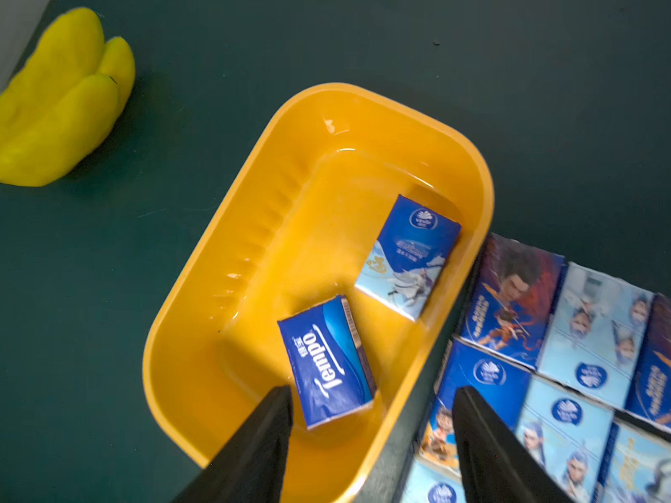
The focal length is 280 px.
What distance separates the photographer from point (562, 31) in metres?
0.240

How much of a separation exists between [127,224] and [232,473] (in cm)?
30.9

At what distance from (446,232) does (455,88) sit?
142 mm

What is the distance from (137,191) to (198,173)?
0.232 feet

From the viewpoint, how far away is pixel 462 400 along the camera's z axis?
87 millimetres

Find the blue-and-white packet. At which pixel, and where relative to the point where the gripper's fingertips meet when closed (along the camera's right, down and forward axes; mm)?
[407,256], offset (45, -46, 110)

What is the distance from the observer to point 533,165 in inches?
8.89

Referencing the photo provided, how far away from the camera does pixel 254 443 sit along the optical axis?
0.084 meters

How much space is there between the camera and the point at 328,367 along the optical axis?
0.674 feet

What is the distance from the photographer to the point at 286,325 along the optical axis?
21.9 cm

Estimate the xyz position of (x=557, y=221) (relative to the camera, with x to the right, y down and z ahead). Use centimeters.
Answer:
(18.2, -2.3, 21.5)

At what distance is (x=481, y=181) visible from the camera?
6.79 inches

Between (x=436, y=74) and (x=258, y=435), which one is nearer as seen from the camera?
(x=258, y=435)

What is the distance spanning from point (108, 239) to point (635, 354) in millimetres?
458

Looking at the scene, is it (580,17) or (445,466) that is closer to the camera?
(445,466)

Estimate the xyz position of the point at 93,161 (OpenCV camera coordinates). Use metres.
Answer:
(-0.264, -0.093, 0.335)

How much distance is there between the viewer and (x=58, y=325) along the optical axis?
30.6 cm

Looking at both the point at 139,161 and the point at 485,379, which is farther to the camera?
the point at 139,161
